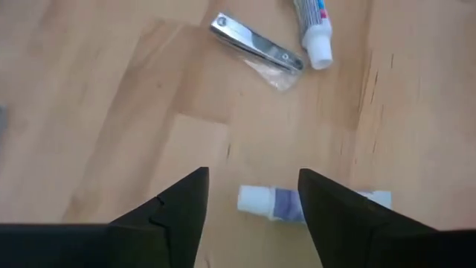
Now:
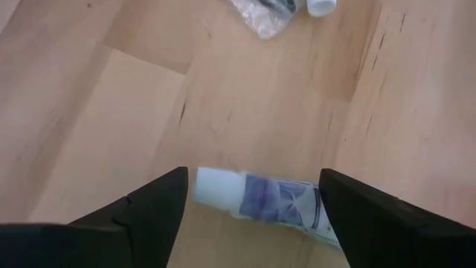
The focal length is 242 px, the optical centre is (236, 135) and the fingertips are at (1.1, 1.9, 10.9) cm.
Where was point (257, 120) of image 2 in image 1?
[282, 151]
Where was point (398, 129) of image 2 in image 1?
[401, 147]
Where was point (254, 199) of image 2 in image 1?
[282, 205]
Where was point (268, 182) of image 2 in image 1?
[291, 193]
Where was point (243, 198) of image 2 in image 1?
[274, 205]
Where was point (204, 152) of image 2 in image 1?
[246, 179]
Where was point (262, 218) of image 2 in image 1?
[290, 219]
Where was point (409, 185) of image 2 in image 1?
[419, 195]
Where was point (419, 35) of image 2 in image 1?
[408, 68]
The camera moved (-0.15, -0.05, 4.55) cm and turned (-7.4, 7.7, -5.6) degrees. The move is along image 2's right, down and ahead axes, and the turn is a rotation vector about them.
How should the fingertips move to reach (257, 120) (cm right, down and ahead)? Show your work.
Same point in image 1: (282, 151)
Lens distortion: small
Without the rotation = (282, 151) rotated by (7.4, -7.7, 5.6) degrees = (249, 122)
Disparity in x = 249 - 257 = -8 px, too small to triangulate
Depth by eye ≈ 12.9 cm
Right of the camera = (x - centre x) * depth / focal length = (257 - 236) * 12.9 / 242 = 1.1 cm
Down from the camera = (y - centre y) * depth / focal length = (120 - 135) * 12.9 / 242 = -0.8 cm
Offset = (right, down, depth) - fingertips = (1.1, -0.8, 12.9) - (1.1, 1.9, 10.9) = (0.0, -2.7, 2.0) cm
Would closing now pinch that exact spot? no
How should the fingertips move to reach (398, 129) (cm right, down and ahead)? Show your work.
Same point in image 1: (401, 147)
Lens distortion: small
Without the rotation = (401, 147) rotated by (7.4, -7.7, 5.6) degrees = (357, 129)
Disparity in x = 357 - 398 = -41 px
Pixels from centre = 357 - 236 = 121 px
Depth = (focal length * move right - pixels from centre * move ahead) / disparity = (242 * (-0.15) - 121 * 4.55) / (-41) = (-36.3 - 550.55) / (-41) = -586.85 / (-41) = 14.3 cm
Right of the camera = (x - centre x) * depth / focal length = (398 - 236) * 14.3 / 242 = 9.6 cm
Down from the camera = (y - centre y) * depth / focal length = (129 - 135) * 14.3 / 242 = -0.4 cm
Offset = (right, down, depth) - fingertips = (9.6, -0.4, 14.3) - (1.1, 1.9, 10.9) = (8.5, -2.3, 3.4) cm
Would closing now pinch that exact spot? no
